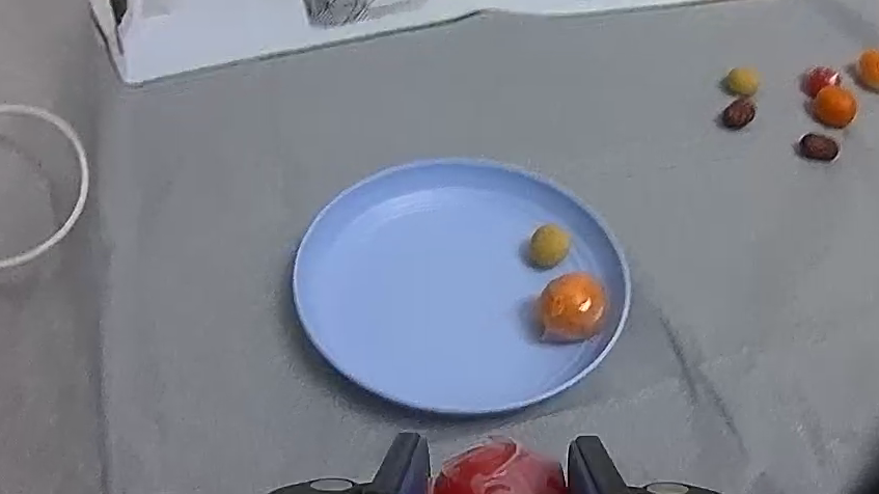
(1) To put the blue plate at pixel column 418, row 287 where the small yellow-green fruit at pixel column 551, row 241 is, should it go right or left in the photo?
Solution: right
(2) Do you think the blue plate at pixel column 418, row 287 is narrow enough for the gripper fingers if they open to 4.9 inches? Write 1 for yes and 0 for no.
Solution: 0
